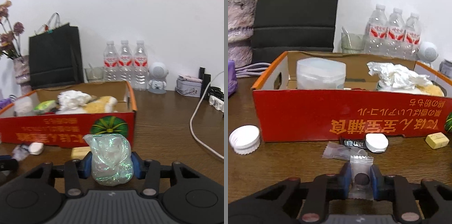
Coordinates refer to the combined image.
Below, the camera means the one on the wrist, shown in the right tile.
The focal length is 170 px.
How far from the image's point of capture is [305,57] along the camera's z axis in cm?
37.3

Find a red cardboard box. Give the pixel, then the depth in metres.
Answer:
(320, 114), 0.192 metres

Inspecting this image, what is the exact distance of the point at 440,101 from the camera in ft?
0.661

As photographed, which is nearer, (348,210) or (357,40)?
(348,210)

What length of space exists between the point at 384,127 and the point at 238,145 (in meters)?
0.184

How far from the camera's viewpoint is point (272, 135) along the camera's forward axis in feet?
0.654

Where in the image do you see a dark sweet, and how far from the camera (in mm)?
(361,178), 129 mm

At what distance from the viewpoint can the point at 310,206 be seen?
0.215ft

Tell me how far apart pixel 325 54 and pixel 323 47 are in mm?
126

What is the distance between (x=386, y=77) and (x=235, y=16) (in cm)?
50.6

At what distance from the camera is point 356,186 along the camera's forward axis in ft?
0.418

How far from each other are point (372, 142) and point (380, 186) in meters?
0.112

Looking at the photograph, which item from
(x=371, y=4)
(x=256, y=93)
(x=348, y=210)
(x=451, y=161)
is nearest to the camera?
(x=348, y=210)

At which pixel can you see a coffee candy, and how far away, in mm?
(352, 143), 206 mm

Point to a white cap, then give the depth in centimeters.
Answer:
(244, 139), 18.2 centimeters

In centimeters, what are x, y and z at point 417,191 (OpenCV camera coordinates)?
(4.3, 4.4, 8.1)

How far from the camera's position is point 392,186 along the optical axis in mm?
89

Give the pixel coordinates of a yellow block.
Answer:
[437, 141]

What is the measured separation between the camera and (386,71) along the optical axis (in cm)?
26.7

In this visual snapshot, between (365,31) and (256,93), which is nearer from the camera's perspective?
(256,93)

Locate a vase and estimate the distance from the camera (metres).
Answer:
(237, 34), 0.438 metres

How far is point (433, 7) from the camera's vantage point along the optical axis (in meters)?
0.500

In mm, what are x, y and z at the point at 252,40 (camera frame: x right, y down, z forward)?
(-276, -224, 449)
